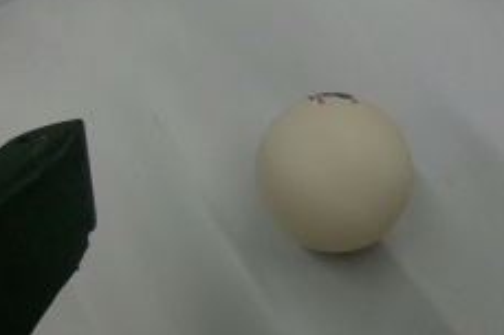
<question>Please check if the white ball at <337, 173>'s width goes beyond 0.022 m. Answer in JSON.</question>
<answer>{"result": true}</answer>
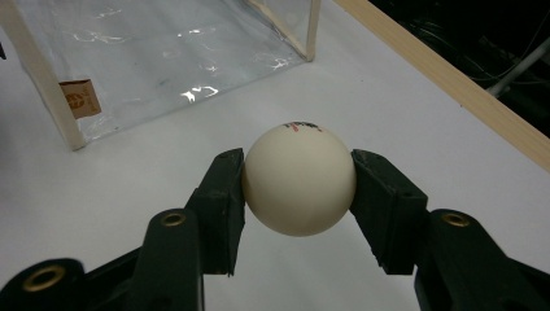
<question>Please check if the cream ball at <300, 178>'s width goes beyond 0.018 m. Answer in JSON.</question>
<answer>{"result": true}</answer>
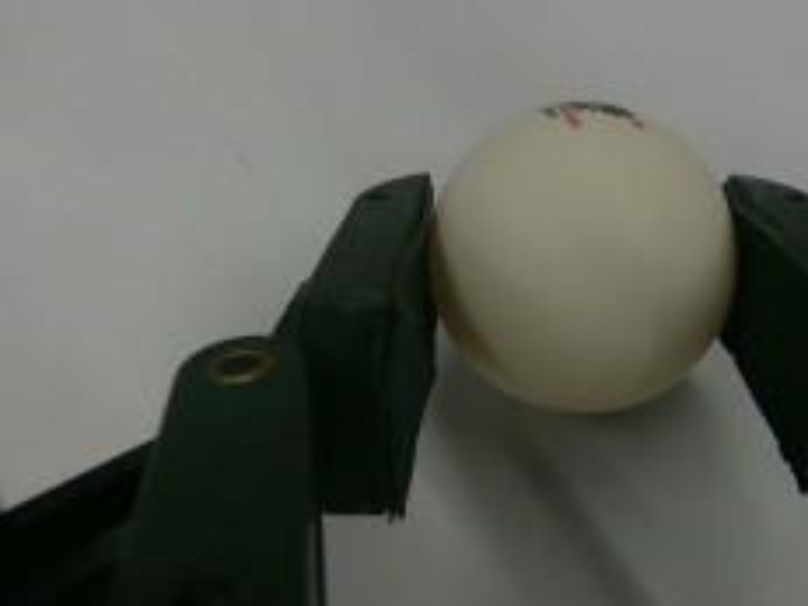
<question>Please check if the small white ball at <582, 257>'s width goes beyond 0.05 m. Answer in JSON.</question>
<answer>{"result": false}</answer>
